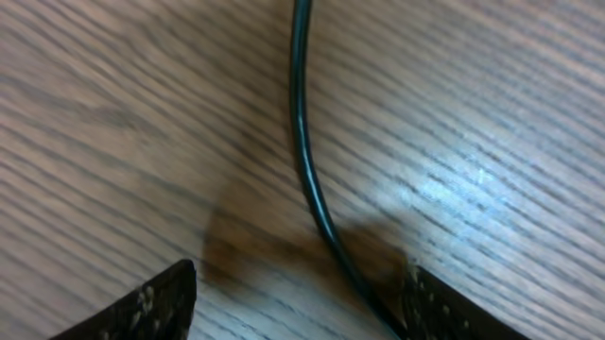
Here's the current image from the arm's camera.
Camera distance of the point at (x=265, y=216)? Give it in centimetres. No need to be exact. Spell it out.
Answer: Ten centimetres.
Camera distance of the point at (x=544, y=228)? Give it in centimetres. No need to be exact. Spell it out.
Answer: Ten centimetres.
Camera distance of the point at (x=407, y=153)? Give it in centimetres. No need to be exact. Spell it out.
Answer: Ten centimetres.
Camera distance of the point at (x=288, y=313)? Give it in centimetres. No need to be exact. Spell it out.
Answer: Ten centimetres.
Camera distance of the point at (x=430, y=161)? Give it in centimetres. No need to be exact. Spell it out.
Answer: Ten centimetres.
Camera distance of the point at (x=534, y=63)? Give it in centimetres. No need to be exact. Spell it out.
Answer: Nine centimetres.
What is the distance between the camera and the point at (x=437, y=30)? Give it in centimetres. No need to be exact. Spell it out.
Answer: Ten centimetres.
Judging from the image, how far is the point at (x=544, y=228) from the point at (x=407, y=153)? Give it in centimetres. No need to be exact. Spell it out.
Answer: Five centimetres.
